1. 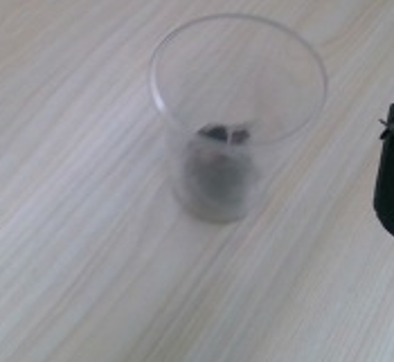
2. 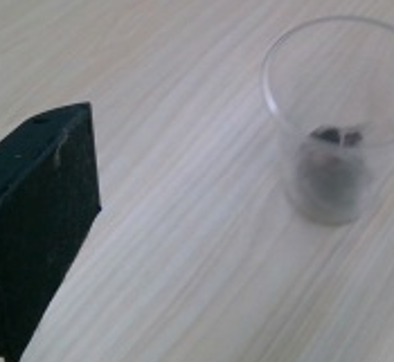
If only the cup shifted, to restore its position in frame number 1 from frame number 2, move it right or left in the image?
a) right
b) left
b)
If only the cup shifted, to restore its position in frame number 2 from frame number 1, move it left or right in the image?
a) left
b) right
b)
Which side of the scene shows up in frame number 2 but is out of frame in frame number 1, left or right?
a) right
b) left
b)
